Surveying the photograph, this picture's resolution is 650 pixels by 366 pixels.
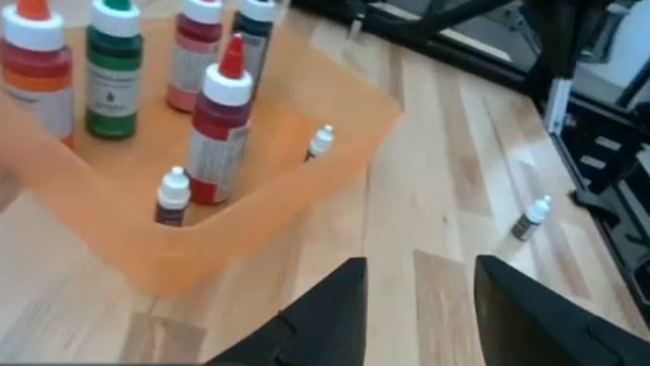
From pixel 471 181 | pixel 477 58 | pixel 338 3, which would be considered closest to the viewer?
pixel 471 181

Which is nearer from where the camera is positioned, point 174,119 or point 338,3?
point 174,119

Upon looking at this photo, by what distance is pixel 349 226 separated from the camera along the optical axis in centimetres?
37.8

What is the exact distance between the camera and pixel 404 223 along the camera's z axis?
0.401 meters

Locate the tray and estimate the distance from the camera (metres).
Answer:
(278, 194), 0.301 metres

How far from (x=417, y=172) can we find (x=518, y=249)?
0.124m

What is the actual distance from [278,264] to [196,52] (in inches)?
7.19

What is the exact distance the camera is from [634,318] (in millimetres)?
393

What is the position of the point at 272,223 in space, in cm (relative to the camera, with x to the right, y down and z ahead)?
(-3.5, 2.8, 33.2)

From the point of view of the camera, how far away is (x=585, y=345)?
2.35 inches

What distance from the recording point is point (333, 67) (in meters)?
0.444

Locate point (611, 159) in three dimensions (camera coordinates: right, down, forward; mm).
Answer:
(526, -43, 803)

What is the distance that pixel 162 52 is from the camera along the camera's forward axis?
0.408 meters

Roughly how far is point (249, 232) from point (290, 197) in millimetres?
38

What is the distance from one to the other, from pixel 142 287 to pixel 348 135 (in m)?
0.245

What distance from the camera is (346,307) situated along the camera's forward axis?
0.078m

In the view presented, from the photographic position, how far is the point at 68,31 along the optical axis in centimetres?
34.2
